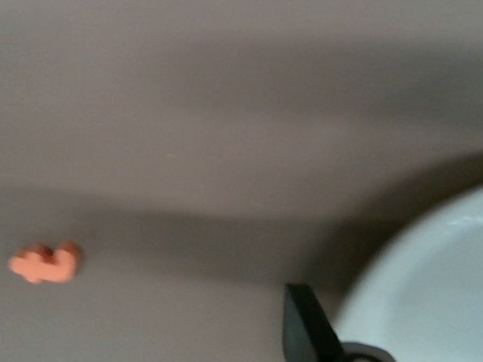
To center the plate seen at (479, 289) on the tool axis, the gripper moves 5.7 in right and 1.0 in down.
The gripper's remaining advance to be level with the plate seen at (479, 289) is 2.0 in.
